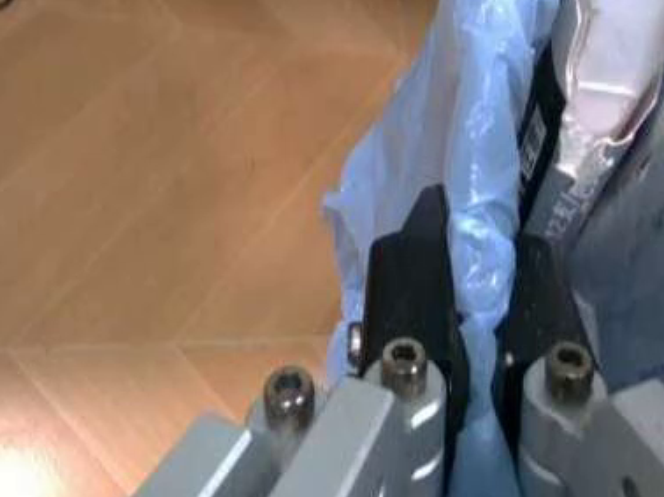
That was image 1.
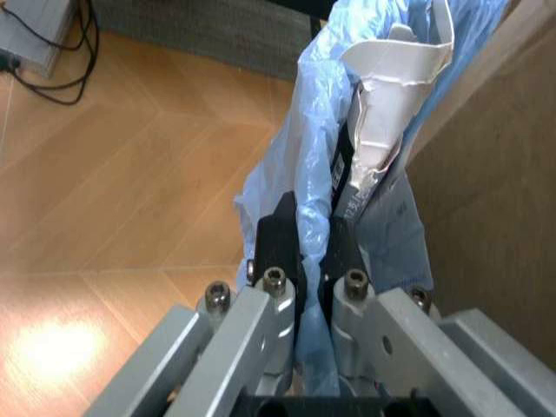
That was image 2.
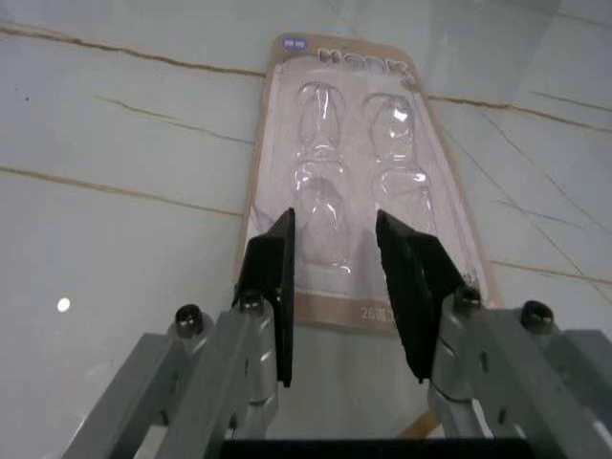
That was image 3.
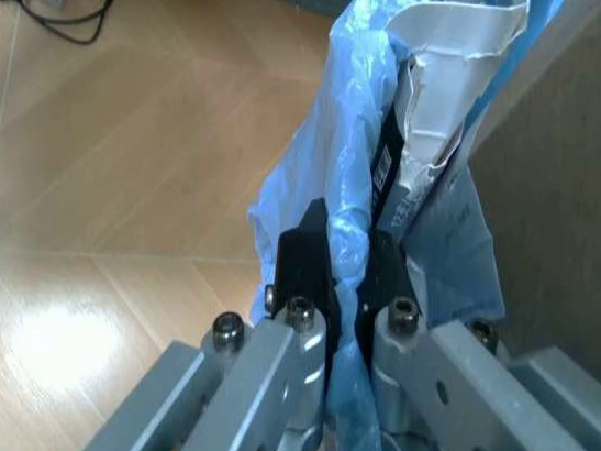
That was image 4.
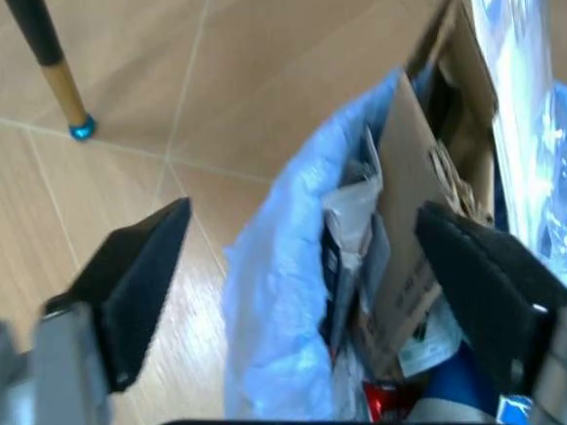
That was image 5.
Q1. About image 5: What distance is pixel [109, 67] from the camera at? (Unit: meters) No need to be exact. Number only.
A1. 0.49

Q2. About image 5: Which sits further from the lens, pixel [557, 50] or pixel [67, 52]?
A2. pixel [557, 50]

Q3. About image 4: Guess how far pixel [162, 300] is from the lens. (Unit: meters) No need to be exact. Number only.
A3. 0.81

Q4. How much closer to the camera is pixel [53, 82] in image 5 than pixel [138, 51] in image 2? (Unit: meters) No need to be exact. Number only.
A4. 0.63

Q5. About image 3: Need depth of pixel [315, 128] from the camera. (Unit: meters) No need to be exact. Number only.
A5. 0.20

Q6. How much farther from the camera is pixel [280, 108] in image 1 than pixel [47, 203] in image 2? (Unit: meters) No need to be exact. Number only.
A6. 0.25

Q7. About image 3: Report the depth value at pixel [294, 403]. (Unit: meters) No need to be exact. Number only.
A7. 0.16

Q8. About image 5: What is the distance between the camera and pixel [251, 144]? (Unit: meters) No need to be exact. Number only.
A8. 0.47

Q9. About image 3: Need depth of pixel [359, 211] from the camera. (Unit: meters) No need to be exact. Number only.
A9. 0.18

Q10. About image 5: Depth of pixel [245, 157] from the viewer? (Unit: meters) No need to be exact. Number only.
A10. 0.46

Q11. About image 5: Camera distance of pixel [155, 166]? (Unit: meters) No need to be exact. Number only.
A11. 0.45

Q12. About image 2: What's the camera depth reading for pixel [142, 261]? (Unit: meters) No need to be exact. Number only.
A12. 0.83

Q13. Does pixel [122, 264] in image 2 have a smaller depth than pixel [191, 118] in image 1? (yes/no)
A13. yes

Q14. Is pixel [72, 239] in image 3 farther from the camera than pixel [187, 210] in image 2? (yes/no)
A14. no

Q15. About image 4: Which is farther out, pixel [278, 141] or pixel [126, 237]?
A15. pixel [278, 141]

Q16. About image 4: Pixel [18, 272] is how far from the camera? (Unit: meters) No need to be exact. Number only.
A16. 0.74

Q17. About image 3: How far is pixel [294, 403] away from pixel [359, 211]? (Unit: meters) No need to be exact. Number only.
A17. 0.09

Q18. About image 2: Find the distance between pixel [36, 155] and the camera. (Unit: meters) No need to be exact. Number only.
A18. 0.79

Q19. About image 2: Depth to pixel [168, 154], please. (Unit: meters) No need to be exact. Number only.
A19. 0.95

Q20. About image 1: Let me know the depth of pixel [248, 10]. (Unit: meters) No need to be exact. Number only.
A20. 1.06

